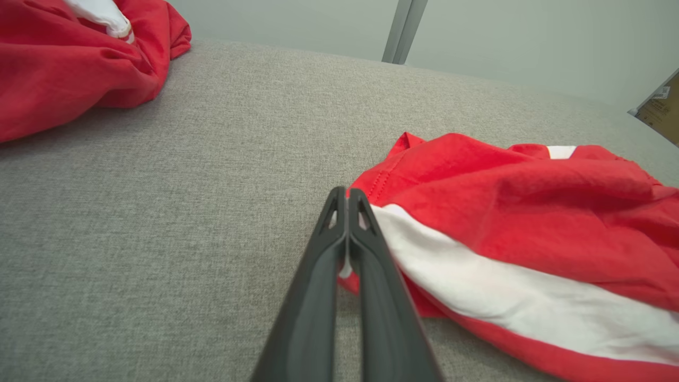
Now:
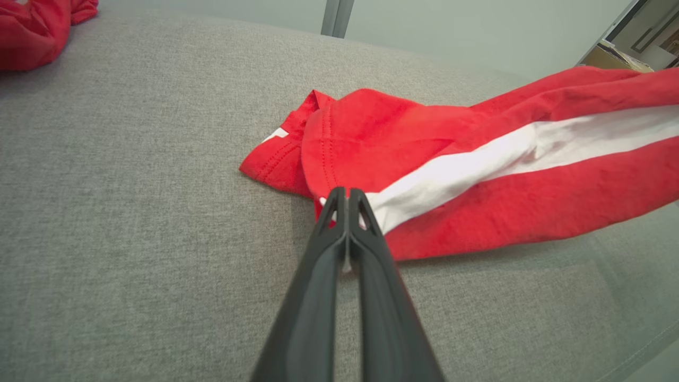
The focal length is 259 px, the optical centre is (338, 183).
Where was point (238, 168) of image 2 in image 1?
hidden
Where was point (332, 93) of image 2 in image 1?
[420, 132]
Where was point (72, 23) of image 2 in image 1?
[170, 59]
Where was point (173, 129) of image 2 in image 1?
[271, 175]
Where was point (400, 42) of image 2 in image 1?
[462, 65]
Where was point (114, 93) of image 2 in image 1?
[213, 133]
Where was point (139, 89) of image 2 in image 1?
[236, 129]
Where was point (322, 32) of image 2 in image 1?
[384, 58]
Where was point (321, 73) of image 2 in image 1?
[406, 109]
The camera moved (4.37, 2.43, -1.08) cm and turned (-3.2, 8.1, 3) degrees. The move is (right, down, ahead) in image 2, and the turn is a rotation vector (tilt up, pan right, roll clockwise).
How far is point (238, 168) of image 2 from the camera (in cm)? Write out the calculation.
Match in image 1: hidden, so can't triangulate
Depth ≈ 16.2 cm
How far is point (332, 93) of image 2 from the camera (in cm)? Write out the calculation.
Match in image 1: (420, 132)
Lens distortion: small
With the camera's turn undone = (420, 132) rotated by (3.2, -8.1, -3) degrees = (379, 116)
Shift in x = 379 - 332 = 47 px
Pixels from centre = 379 - 338 = 41 px
Depth = (focal length · move right - pixels from centre · move ahead) / shift = (259 · 4.37 - 41 · (-1.08)) / 47 = (1131.83 - (-44.28)) / 47 = 1176.11 / 47 = 25.0 cm
